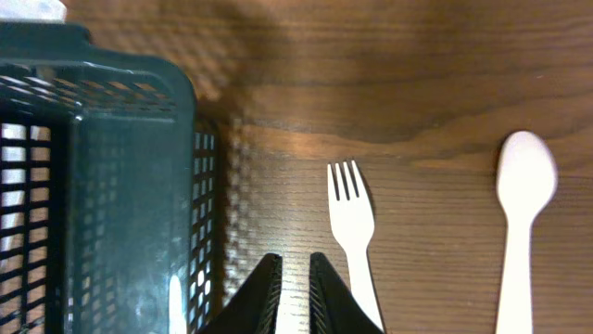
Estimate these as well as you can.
Does moving the fork at 354,233 a short way to the left in the image take it farther from the single spoon at 523,186? yes
If motion from the fork at 354,233's position to the single spoon at 523,186's position continued one more equal step, would it end up to the left or right of the single spoon at 523,186? right
